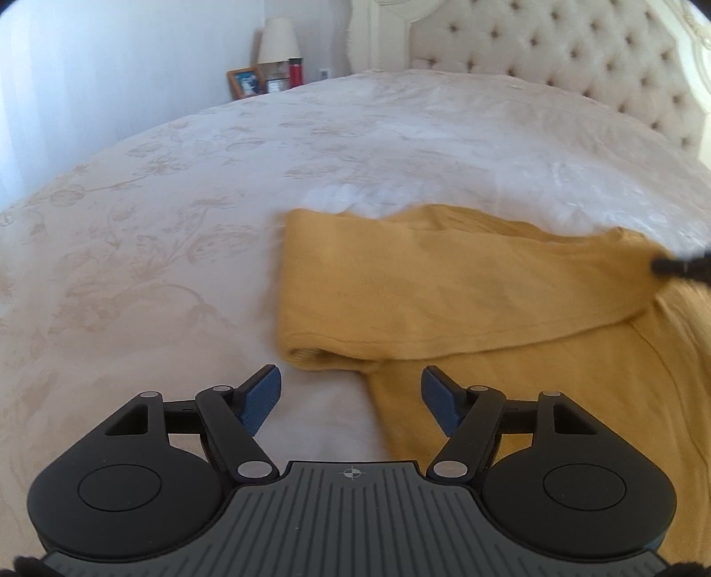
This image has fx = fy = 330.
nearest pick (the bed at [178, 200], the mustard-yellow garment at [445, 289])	The mustard-yellow garment
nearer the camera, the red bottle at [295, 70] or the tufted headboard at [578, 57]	The tufted headboard
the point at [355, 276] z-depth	8 in
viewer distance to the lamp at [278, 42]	44 in
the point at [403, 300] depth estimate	8 in
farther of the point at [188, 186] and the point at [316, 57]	The point at [316, 57]
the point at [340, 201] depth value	12 in
